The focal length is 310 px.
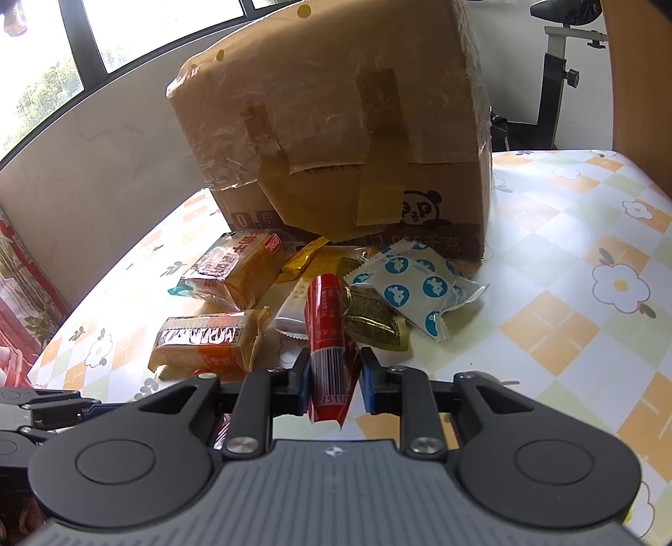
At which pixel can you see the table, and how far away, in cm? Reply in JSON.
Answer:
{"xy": [566, 293], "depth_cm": 18.3}

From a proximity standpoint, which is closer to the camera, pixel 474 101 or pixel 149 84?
pixel 474 101

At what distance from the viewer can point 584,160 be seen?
32.4 centimetres

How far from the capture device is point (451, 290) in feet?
0.647

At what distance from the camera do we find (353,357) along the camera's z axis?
12.2cm

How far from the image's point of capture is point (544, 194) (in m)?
0.284

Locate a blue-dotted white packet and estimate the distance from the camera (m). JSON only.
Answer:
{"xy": [420, 290], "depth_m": 0.200}

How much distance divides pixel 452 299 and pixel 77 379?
1.395ft

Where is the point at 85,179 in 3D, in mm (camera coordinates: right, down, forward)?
(-963, -384, 896)

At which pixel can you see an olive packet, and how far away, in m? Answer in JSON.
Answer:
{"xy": [369, 319], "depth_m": 0.216}

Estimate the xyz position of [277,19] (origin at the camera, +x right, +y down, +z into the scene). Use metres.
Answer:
(-0.039, -0.181, 0.162)

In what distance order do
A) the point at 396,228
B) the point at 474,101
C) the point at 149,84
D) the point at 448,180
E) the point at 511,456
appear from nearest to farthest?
the point at 511,456 < the point at 474,101 < the point at 448,180 < the point at 396,228 < the point at 149,84

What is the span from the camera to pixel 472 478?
45 millimetres

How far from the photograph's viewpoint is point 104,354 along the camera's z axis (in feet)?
0.995

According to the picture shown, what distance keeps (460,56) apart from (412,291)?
156 millimetres

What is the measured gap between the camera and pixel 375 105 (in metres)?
0.189

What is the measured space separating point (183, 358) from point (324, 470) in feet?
0.732

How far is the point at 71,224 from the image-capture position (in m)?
0.926

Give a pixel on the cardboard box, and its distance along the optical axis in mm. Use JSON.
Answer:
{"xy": [336, 126], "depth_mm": 213}

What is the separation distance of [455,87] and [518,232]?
0.503ft

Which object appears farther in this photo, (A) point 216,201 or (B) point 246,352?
(A) point 216,201
